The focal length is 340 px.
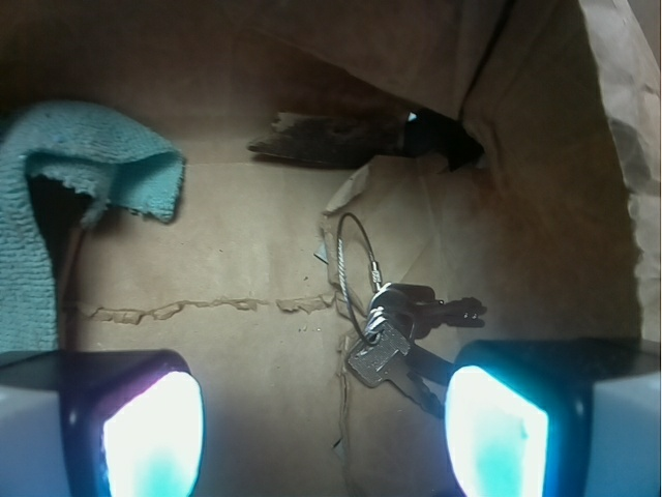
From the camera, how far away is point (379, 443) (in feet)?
0.426

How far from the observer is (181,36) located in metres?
0.122

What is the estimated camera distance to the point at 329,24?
10.3 cm

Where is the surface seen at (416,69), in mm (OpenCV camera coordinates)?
(31, -56, 101)

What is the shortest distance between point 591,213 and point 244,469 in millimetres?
136

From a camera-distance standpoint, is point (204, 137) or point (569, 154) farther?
point (204, 137)

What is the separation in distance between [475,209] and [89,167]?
149 mm

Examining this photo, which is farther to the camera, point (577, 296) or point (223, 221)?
point (223, 221)

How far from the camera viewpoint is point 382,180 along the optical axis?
0.505ft

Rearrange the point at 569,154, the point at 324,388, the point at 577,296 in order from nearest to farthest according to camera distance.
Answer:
the point at 569,154 < the point at 577,296 < the point at 324,388

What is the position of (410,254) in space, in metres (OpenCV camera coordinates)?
(0.043, 0.000, 0.153)

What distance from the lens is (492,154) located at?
11.9 centimetres

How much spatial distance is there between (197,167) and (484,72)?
11.3 centimetres

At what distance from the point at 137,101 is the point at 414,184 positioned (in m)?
0.126

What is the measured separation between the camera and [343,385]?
0.134 m

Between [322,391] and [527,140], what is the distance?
111mm

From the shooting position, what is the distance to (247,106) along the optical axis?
0.480 feet

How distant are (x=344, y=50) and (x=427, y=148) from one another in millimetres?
64

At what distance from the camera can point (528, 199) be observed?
0.116 m

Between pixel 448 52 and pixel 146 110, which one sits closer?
pixel 448 52

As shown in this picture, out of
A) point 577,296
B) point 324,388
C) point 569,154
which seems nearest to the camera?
point 569,154

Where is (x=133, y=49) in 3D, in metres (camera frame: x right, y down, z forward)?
(-0.068, -0.077, 0.122)

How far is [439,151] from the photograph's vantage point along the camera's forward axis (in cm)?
14.9
